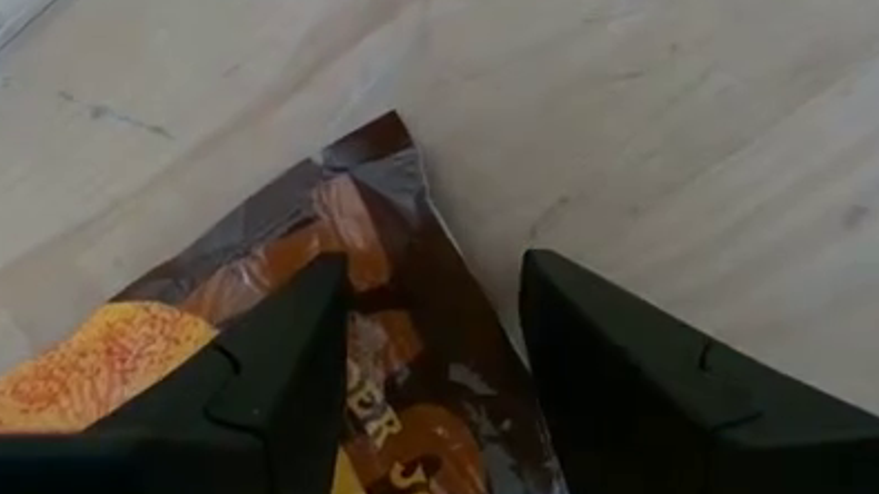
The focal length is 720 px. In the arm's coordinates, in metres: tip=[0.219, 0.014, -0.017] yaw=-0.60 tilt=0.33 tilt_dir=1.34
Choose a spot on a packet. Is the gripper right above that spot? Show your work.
Packet: pixel (392, 152)
Spot straight below the gripper: (430, 273)
Gap right in the picture ~ -0.005 m
Gap up in the picture ~ 0.018 m
Picture right, in the arm's axes = (cos(yaw), sin(yaw)) = (cos(-0.60), sin(-0.60)) = (0.825, -0.565)
Picture up, in the arm's axes = (-sin(yaw), cos(yaw)) = (0.565, 0.825)
Move = gap right * picture right + gap up * picture up = -0.005 * (0.825, -0.565) + 0.018 * (0.565, 0.825) = (0.006, 0.018) m
Goal = tip + move = (0.219, 0.014) + (0.006, 0.018) = (0.225, 0.032) m
Distance to move = sqrt(0.006**2 + 0.018**2) = 0.019 m
Lined up (within 0.02 m)? 0.019 < 0.02, so yes
